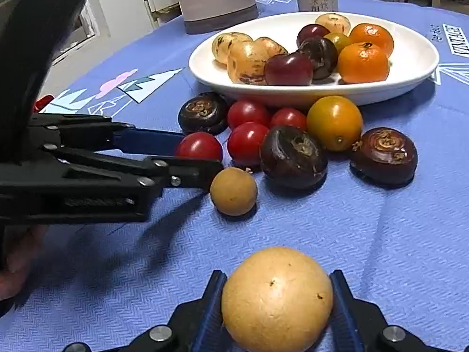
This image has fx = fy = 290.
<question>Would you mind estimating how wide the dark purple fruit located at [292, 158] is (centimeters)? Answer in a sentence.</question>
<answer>The width across the dark purple fruit located at [292, 158] works out to 4 centimeters.</answer>
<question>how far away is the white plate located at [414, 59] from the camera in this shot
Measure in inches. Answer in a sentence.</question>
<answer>Looking through the camera, the white plate located at [414, 59] is about 10 inches away.</answer>
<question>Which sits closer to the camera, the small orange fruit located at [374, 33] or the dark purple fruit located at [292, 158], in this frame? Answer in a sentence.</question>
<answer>Between the small orange fruit located at [374, 33] and the dark purple fruit located at [292, 158], the one that comes first in depth is the dark purple fruit.</answer>
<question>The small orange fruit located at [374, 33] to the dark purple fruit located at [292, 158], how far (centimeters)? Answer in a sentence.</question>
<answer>The straight-line distance between the small orange fruit located at [374, 33] and the dark purple fruit located at [292, 158] is 18 centimeters.</answer>
